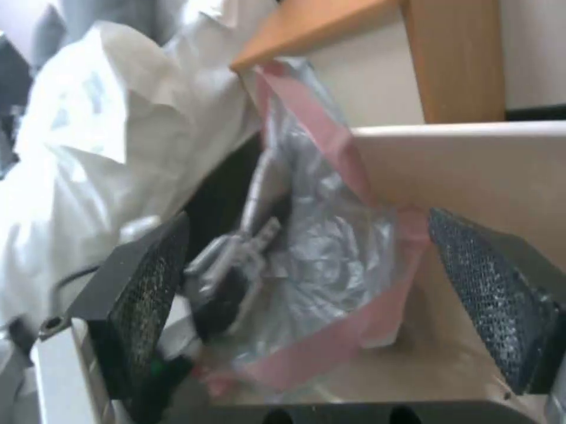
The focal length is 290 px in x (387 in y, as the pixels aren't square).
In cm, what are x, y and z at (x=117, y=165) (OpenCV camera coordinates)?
(-21.6, -4.4, 37.0)

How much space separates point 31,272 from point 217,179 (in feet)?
0.90

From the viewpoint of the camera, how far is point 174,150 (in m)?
0.42

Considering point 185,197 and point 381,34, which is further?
point 185,197

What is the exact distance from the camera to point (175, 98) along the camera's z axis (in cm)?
39.2

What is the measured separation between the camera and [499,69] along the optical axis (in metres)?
0.61

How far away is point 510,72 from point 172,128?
715 mm

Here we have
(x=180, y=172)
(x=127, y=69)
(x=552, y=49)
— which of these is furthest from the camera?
(x=552, y=49)

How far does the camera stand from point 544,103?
2.062 feet

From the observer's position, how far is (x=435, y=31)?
1.307ft

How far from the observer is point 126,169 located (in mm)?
376

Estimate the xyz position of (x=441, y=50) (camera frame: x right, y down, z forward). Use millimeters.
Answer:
(232, -177, 416)

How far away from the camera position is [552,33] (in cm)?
55.4

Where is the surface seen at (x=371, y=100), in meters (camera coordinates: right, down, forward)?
(0.143, -0.134, 0.463)

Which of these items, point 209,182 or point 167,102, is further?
point 209,182

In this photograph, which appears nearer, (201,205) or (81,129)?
(81,129)

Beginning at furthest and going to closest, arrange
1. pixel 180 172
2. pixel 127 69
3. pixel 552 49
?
pixel 552 49 → pixel 180 172 → pixel 127 69

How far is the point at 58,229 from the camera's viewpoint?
348 mm

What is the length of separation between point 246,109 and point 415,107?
28.0 cm

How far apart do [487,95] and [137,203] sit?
66.8 centimetres

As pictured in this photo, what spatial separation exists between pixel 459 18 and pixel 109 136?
526mm

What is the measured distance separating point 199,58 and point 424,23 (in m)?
0.48

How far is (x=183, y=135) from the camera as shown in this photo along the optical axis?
1.380 ft
